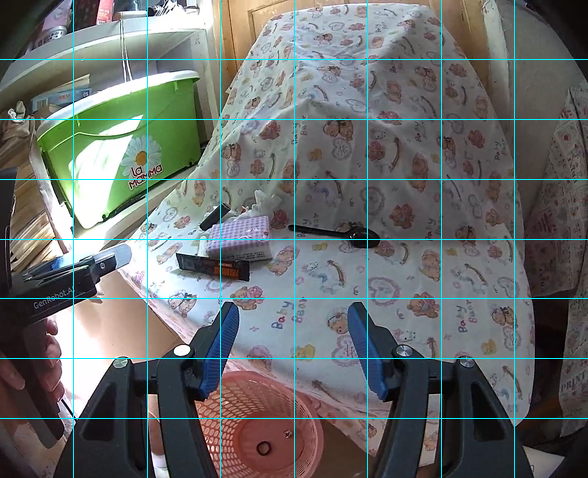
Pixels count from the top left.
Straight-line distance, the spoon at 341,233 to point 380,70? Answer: 25.9 cm.
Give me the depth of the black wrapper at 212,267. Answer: 23.7 cm.
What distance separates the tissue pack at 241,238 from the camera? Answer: 24.3 cm.
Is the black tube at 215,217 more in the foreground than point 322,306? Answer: No.
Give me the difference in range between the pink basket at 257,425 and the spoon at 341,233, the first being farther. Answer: 14.9 cm.
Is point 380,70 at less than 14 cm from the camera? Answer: No.
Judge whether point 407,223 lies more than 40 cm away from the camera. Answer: No.
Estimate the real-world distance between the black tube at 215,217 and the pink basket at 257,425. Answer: 49.1 cm.
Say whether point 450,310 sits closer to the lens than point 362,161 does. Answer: Yes.
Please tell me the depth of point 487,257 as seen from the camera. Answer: 21.0 cm.
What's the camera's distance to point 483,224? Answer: 23.2 cm.
